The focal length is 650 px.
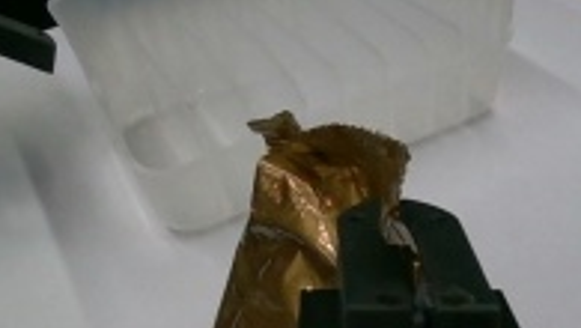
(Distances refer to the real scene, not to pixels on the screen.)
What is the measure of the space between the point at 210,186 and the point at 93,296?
0.256 ft

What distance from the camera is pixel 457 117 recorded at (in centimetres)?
38.2

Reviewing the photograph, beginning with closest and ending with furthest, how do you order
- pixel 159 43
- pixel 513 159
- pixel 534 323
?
pixel 534 323
pixel 513 159
pixel 159 43

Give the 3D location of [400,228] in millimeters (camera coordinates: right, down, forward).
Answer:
(18, 10, 102)

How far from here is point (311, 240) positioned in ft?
0.41

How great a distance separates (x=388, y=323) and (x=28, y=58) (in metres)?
0.36

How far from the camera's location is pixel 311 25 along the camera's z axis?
0.44 metres

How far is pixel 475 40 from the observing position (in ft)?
1.24

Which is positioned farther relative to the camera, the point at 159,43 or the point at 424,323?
the point at 159,43

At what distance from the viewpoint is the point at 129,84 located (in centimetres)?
41.4

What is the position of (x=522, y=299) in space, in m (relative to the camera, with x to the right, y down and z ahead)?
(0.107, 0.062, 0.288)

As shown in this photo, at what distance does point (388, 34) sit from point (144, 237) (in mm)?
198

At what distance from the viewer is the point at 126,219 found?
36.3 centimetres

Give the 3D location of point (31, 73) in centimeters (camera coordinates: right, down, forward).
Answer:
(-19.1, -6.6, 49.9)

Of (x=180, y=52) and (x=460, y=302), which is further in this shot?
(x=180, y=52)

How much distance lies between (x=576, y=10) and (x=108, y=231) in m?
0.38

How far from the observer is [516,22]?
48.9 centimetres

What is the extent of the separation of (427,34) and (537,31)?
121mm

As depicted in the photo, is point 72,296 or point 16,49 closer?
point 72,296

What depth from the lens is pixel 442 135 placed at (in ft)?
1.27

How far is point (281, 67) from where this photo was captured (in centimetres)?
44.0

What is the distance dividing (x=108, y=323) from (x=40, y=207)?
0.10 m

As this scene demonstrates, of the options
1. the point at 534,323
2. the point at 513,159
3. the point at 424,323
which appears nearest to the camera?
the point at 424,323
